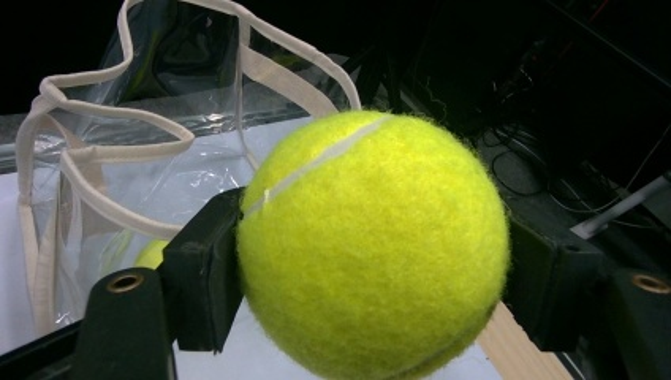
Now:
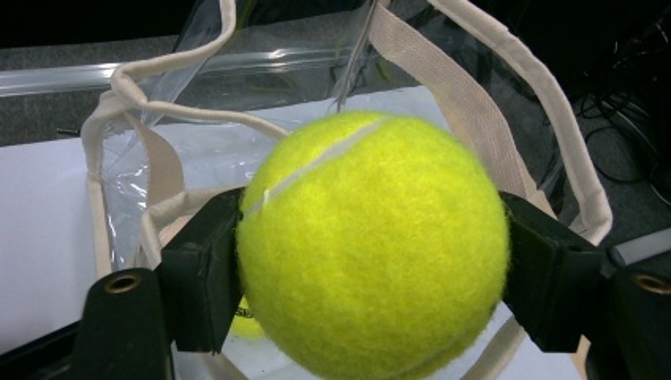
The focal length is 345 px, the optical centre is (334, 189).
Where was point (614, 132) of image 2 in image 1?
[513, 155]
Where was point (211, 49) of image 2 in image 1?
[118, 69]
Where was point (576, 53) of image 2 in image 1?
[467, 94]
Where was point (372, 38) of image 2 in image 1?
[242, 67]
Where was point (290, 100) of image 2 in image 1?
[202, 132]
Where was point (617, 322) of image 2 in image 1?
on the gripper
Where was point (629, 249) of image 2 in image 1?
hidden
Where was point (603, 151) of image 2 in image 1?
[508, 171]
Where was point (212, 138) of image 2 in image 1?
[135, 165]
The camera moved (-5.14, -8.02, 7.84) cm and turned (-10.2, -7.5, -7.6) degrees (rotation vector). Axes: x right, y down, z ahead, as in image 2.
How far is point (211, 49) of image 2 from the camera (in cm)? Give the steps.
Match in image 1: (118, 69)
Lens distortion: small
Without the rotation = (118, 69) rotated by (10.2, 7.5, 7.6) degrees = (183, -20)
Parallax in y = -20 - 49 = -69 px
Pixels from centre = -20 - 189 = -209 px
Depth = (focal length * move down - pixels from centre * move ahead) / parallax = (345 * (-8.02) - (-209) * 7.84) / (-69) = (-2766.9 - (-1638.56)) / (-69) = -1128.34 / (-69) = 16.4 cm
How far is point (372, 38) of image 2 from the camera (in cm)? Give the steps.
Match in image 1: (242, 67)
Lens distortion: small
Without the rotation = (242, 67) rotated by (10.2, 7.5, 7.6) degrees = (305, -13)
Parallax in x = 305 - 372 = -67 px
Pixels from centre = 305 - 334 = -29 px
Depth = (focal length * move right - pixels from centre * move ahead) / parallax = (345 * (-5.14) - (-29) * 7.84) / (-67) = (-1773.3 - (-227.36)) / (-67) = -1545.94 / (-67) = 23.1 cm
